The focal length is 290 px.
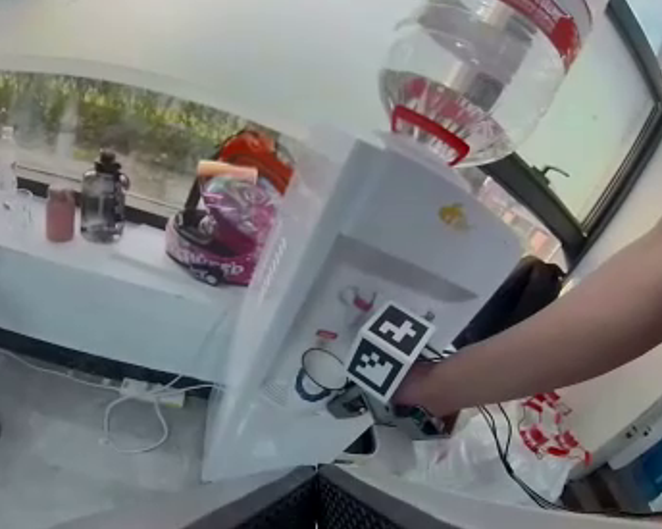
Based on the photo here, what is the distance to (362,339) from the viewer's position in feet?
0.942

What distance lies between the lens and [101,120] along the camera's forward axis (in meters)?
0.732

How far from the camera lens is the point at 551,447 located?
1.960 ft

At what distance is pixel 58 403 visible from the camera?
56.2 centimetres

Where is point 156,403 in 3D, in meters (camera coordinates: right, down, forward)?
(-0.520, 0.396, 0.713)

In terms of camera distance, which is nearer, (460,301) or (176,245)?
(460,301)

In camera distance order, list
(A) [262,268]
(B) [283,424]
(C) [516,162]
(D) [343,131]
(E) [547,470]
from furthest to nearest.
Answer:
(C) [516,162] → (E) [547,470] → (A) [262,268] → (B) [283,424] → (D) [343,131]

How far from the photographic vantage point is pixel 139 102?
2.409ft

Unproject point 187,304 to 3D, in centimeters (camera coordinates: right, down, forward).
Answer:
(-34.6, 9.0, 65.2)

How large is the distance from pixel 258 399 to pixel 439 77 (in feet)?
1.766

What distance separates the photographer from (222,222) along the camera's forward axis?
2.174 feet

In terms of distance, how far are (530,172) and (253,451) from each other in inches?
49.40

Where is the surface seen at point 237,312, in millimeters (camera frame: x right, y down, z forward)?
(-230, 115, 688)

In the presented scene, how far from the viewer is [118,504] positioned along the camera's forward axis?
17.58 inches

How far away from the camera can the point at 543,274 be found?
987mm

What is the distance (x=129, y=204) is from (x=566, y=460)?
1.606 meters

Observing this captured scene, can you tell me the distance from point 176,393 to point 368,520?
903 mm

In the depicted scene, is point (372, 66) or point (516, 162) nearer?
point (372, 66)

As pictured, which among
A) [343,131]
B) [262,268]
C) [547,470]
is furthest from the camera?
[547,470]

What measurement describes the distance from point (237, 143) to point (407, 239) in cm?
59.0

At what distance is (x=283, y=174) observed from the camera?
75.5 centimetres

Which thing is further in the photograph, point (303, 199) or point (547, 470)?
point (547, 470)

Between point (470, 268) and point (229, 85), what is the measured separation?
31.33 inches
